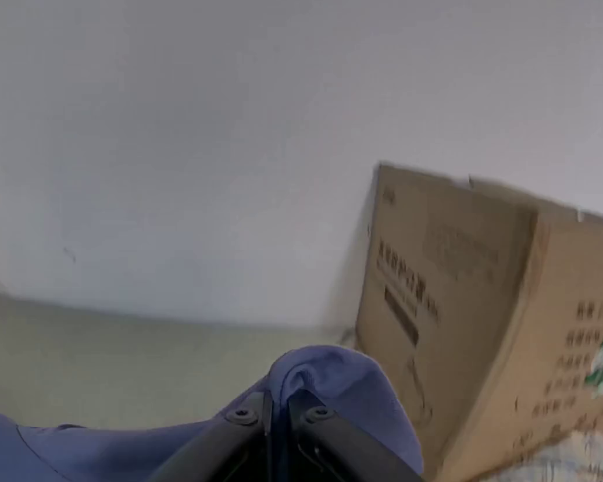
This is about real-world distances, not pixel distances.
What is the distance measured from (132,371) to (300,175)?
663 mm

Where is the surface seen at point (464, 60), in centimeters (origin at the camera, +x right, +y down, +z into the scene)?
(49.0, -53.9, 81.8)

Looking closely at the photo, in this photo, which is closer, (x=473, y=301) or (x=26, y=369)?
(x=473, y=301)

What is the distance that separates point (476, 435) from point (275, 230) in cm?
70.3

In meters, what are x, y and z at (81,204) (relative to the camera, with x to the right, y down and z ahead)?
(-0.660, -0.113, 0.847)

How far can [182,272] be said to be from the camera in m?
0.93

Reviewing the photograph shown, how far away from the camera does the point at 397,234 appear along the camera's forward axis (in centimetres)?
73.3

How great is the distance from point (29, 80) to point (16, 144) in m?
0.21

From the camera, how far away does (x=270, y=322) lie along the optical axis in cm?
99.9

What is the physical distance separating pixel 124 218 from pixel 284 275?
0.50 m

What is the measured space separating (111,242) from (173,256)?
20.2 centimetres

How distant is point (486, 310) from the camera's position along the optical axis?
0.38 metres

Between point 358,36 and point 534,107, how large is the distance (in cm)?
63.5

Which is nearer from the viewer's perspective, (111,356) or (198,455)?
(198,455)

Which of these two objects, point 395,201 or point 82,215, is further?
point 82,215

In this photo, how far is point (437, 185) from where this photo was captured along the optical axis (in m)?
0.55

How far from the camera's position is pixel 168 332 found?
872mm

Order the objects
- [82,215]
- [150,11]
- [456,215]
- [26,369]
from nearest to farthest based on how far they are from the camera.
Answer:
[456,215] → [26,369] → [150,11] → [82,215]

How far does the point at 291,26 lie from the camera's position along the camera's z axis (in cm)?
76.7

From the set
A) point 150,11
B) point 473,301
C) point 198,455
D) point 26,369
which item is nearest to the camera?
point 198,455

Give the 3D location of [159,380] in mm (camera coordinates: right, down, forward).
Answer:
(-325, 321, 671)

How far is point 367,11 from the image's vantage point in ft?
2.51

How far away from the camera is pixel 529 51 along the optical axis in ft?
2.66
